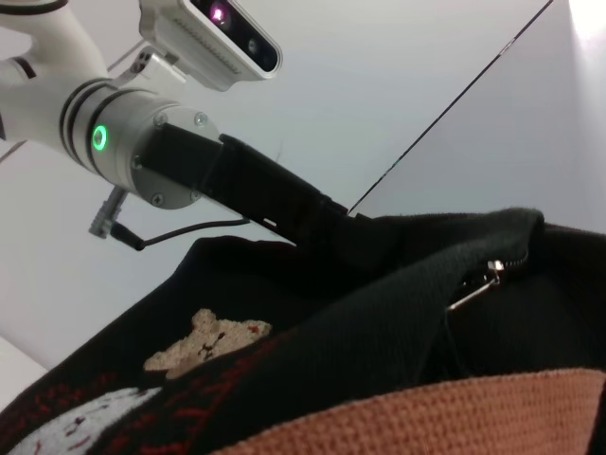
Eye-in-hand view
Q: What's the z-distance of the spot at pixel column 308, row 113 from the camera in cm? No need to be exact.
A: approx. 86 centimeters
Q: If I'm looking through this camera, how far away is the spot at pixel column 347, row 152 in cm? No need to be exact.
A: approx. 92 centimeters
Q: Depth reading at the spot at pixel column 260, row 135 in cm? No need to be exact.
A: approx. 84 centimeters
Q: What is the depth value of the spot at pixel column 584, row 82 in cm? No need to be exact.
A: approx. 84 centimeters
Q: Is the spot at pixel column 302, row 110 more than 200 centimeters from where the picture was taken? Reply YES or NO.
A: NO
